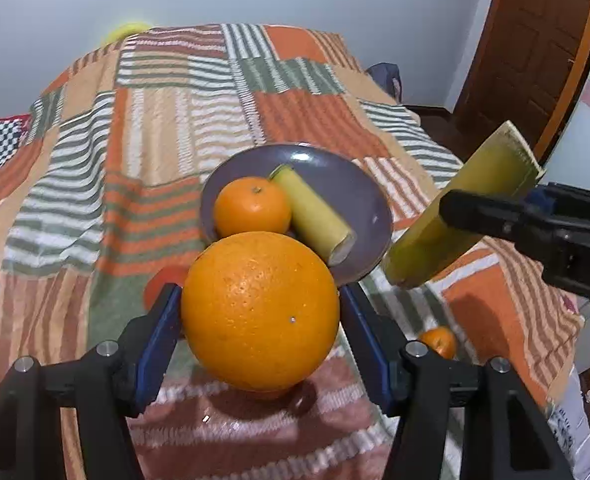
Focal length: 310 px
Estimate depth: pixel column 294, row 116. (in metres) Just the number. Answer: 0.421
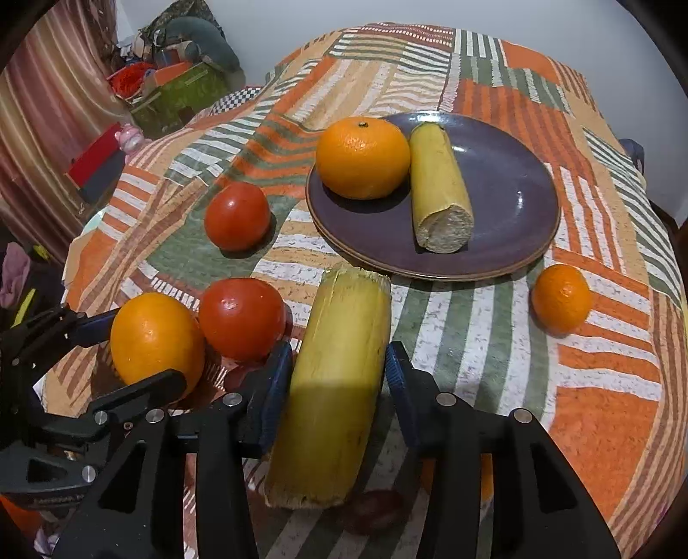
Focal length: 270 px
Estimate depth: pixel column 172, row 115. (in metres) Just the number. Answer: 0.963
